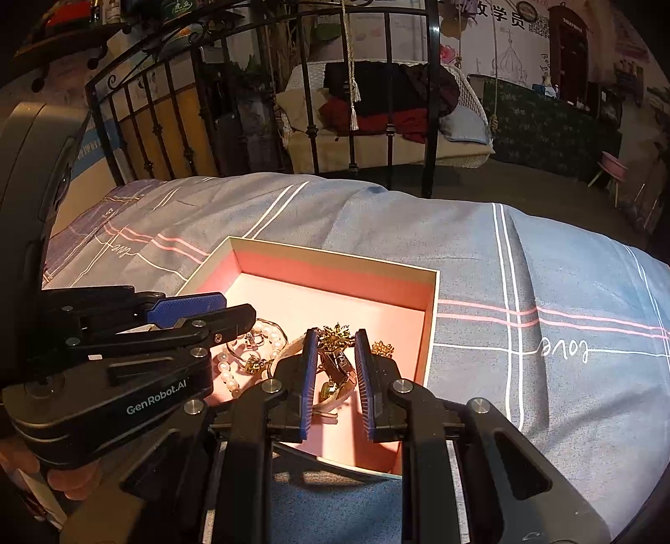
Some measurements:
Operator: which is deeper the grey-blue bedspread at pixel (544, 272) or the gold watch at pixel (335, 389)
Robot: the grey-blue bedspread
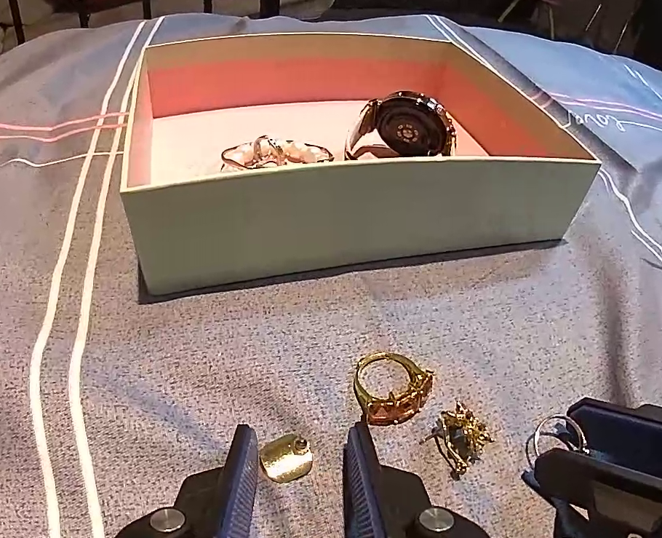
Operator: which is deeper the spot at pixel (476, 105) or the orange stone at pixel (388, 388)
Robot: the spot at pixel (476, 105)
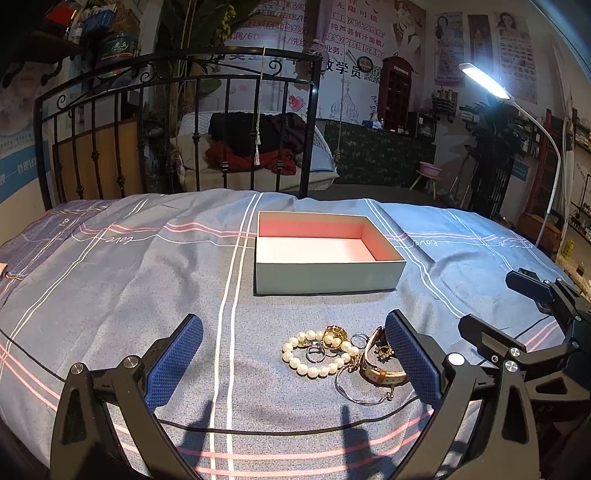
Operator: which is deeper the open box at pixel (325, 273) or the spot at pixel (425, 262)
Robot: the spot at pixel (425, 262)
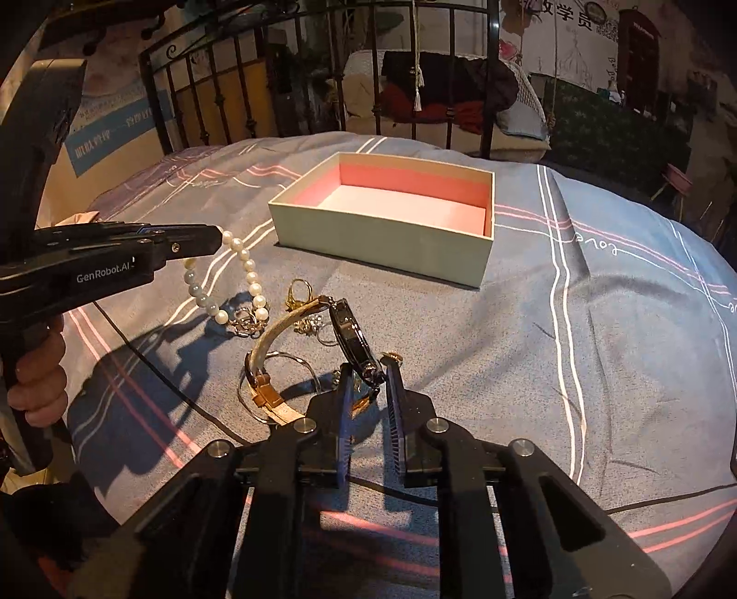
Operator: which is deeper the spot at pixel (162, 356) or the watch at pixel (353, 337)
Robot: the spot at pixel (162, 356)
